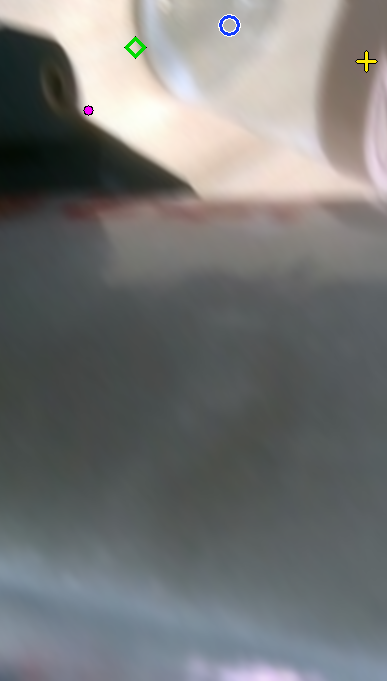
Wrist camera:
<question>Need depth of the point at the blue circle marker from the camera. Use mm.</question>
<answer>168mm</answer>
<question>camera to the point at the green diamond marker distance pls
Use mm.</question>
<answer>198mm</answer>
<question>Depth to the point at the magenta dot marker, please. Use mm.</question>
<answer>198mm</answer>
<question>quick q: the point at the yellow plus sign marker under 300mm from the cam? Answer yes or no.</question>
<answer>yes</answer>
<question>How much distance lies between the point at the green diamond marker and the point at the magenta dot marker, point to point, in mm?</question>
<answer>27mm</answer>
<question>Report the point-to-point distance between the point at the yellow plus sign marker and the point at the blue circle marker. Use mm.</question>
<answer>49mm</answer>
